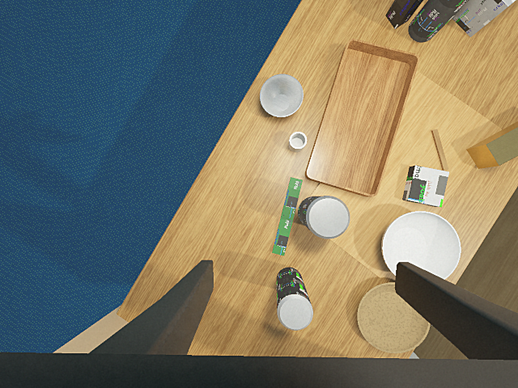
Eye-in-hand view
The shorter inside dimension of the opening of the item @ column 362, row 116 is 0.133m.
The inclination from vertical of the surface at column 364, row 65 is 90°.
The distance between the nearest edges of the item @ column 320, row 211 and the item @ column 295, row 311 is 0.090m.
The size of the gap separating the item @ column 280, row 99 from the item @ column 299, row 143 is 0.035m.
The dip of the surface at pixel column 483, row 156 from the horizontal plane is 90°.
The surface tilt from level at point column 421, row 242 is 1°.
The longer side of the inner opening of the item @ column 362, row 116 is 0.277m.
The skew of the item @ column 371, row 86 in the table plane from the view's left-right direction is 73°.
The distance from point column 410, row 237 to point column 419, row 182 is 0.109m.
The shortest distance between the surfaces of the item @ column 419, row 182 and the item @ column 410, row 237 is 0.022m.
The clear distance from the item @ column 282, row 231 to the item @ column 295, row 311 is 0.024m.
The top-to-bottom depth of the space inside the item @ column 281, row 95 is 0.033m.
